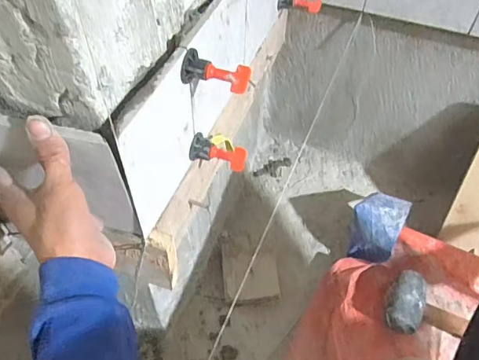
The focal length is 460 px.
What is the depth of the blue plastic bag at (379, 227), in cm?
82.6
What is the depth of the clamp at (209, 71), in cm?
41.2
